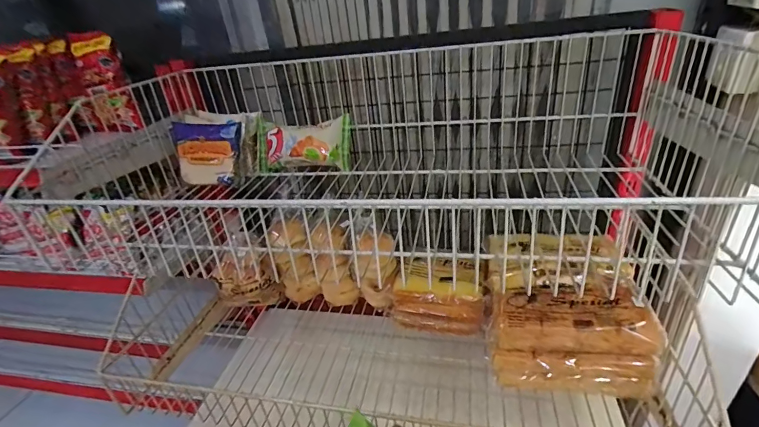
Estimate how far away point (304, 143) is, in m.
0.73
